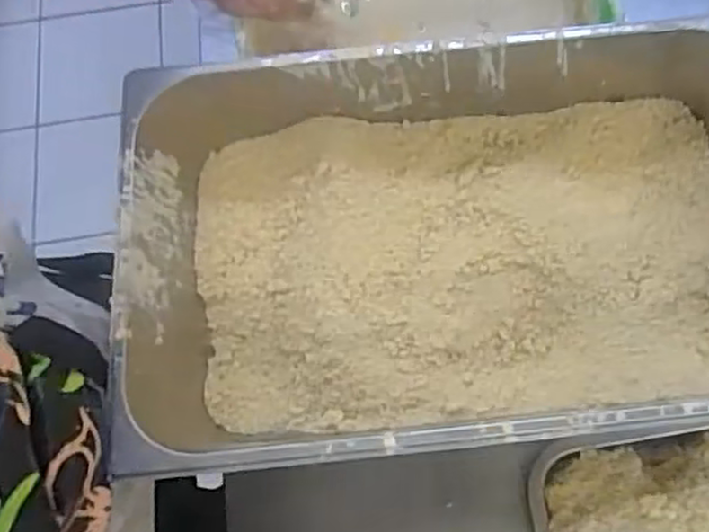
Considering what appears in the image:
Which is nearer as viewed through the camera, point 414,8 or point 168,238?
point 168,238

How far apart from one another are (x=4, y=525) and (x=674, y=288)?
0.517 metres

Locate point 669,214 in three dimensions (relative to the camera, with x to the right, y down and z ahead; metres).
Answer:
(0.303, -0.050, 0.622)

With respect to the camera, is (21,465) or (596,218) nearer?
(21,465)

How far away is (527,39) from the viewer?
21.80 inches

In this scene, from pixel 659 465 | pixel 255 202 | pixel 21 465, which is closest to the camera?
pixel 21 465

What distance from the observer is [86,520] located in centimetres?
49.2

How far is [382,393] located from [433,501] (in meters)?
0.109

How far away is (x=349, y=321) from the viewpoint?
0.629 meters

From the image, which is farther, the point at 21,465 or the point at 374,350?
the point at 374,350

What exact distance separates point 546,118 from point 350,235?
22.1 centimetres

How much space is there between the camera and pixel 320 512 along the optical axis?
0.633 m

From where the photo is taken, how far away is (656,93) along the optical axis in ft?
2.017

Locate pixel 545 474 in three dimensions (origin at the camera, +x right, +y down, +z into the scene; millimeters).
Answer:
(157, 171, 554)

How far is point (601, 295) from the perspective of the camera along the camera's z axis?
60.2 centimetres

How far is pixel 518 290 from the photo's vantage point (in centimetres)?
62.9

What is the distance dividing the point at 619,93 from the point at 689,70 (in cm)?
6.6

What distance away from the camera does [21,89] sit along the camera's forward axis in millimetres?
1523

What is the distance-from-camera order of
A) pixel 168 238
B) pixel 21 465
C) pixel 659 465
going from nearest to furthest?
pixel 21 465, pixel 659 465, pixel 168 238

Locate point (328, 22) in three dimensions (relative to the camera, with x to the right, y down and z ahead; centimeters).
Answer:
(-2.3, -23.7, 67.0)

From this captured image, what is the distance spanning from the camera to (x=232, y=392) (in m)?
0.650

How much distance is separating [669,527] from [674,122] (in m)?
0.360

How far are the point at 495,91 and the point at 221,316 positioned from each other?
0.329 m
